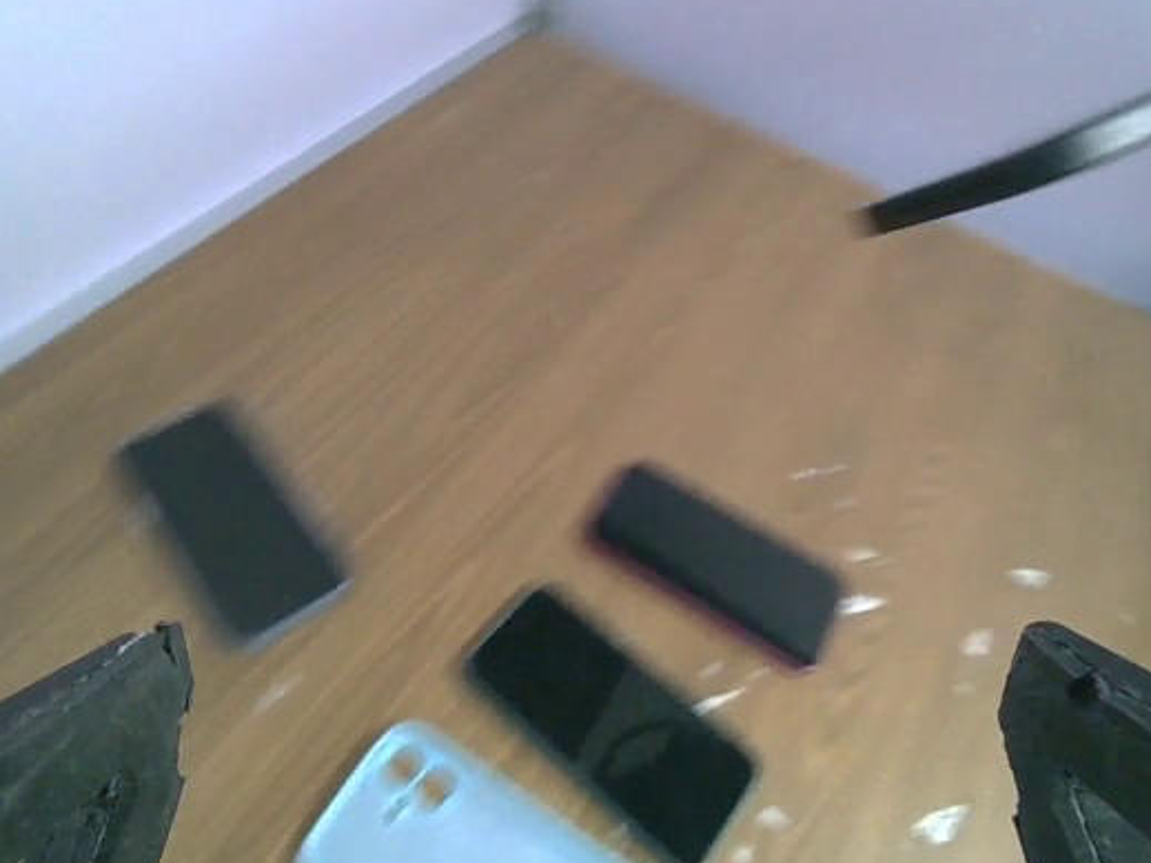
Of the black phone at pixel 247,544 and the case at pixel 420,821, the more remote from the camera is the black phone.
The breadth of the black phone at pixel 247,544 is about 2.4 inches.
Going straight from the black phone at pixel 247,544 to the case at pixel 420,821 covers 6.5 inches.
